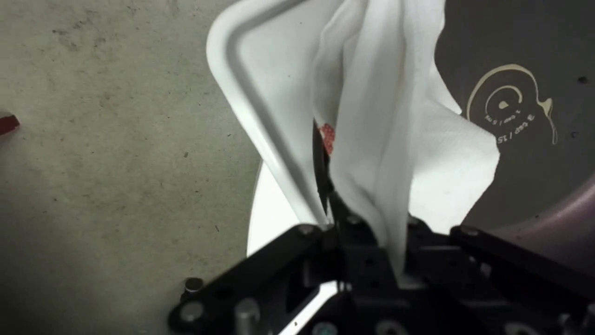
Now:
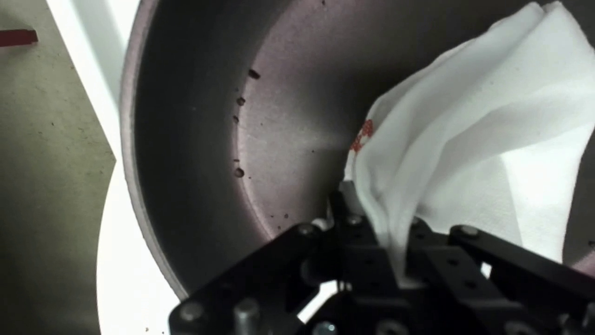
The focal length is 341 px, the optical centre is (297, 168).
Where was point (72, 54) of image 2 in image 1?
[240, 116]
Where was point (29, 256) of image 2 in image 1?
out of view
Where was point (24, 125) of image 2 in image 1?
[26, 210]
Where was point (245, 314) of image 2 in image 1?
on the gripper
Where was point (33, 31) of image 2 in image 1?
[13, 116]
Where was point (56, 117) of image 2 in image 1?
[57, 192]
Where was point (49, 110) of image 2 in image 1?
[48, 187]
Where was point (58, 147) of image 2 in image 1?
[67, 220]
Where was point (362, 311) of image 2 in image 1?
on the gripper
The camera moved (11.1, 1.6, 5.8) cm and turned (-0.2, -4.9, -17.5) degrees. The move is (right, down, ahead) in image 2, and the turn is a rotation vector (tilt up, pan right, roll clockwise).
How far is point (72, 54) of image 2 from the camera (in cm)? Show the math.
In image 1: (240, 116)
Lens distortion: small
Corrected for the turn = (240, 116) rotated by (0.2, 4.9, 17.5) degrees = (287, 105)
Disparity in x = 287 - 72 = 215 px
Pixels from centre = 287 - 297 = -10 px
Depth = (focal length * move right - pixels from centre * move ahead) / disparity = (341 * 11.1 - (-10) * 5.8) / 215 = (3785.1 - (-58)) / 215 = 3843.1 / 215 = 17.9 cm
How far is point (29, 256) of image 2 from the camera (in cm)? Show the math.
In image 1: out of view, so can't triangulate
Depth by eye ≈ 131.5 cm
